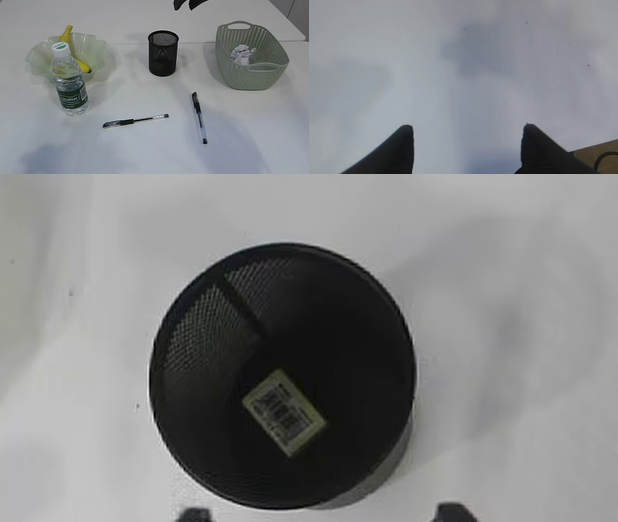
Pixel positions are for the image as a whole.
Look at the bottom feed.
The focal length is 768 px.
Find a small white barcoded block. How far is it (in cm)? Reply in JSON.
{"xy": [286, 414], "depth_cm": 32.7}
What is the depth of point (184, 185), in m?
0.362
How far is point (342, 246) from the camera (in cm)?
34.8
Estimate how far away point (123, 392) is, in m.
0.348
